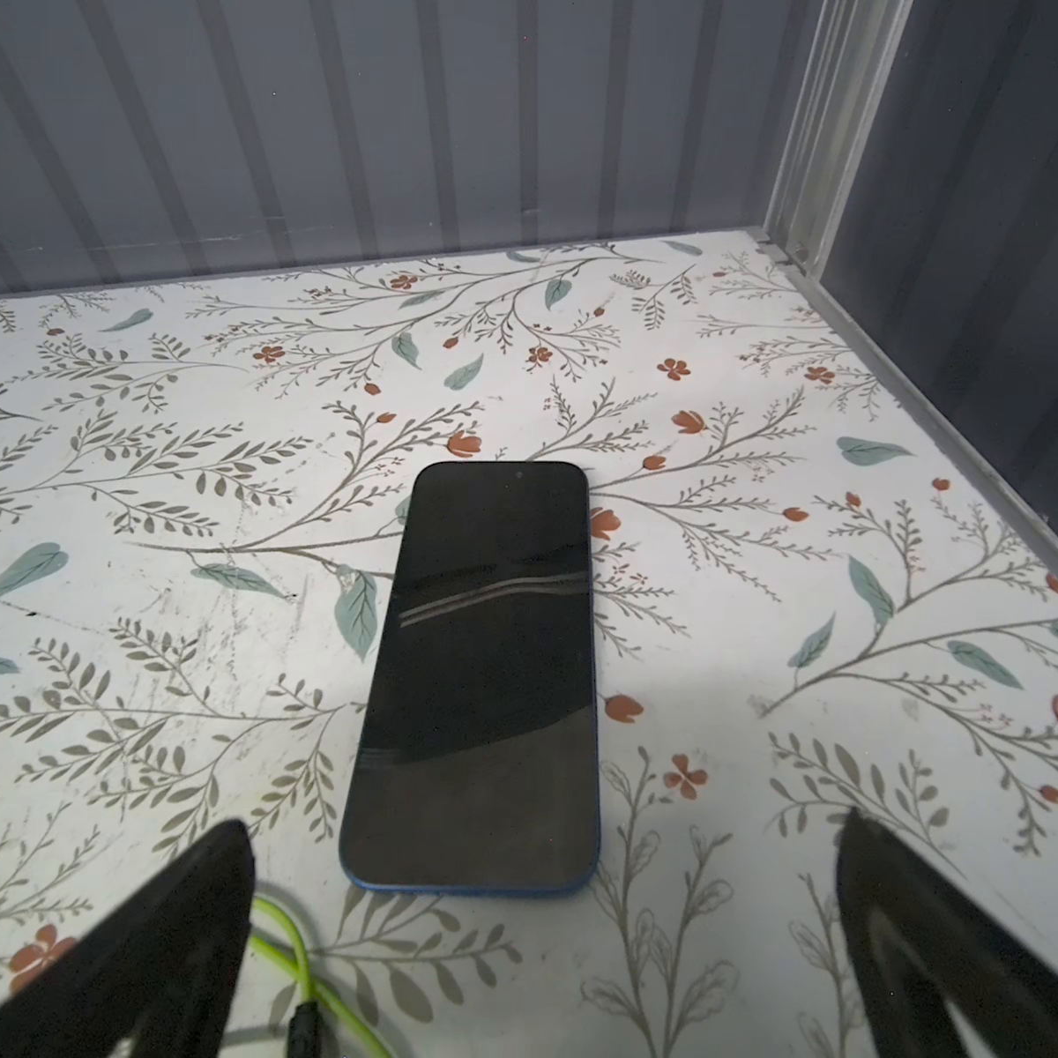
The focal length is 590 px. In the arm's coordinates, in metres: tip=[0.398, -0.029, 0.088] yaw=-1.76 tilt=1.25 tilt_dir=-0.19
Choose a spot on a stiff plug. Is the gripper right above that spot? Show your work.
Stiff plug: pixel (303, 1023)
Where the gripper would land: (551, 966)
Gap right in the image ≈ -0.057 m
Gap up in the image ≈ -0.012 m
Image right, in the arm's axes = (cos(yaw), sin(yaw)) = (cos(-1.76), sin(-1.76)) = (-0.188, -0.982)
Image up, in the arm's axes = (-sin(yaw), cos(yaw)) = (0.982, -0.188)
Move = gap right × image right + gap up × image up = -0.057 × (-0.188, -0.982) + (-0.012) × (0.982, -0.188) = (-0.001, 0.058) m
Goal = tip + move = (0.398, -0.029) + (-0.001, 0.058) = (0.397, 0.029) m
Length of the move = √((-0.001)² + 0.058²) = 0.058 m
Lined up (within 0.02 m)? 0.058 ≥ 0.02, so no
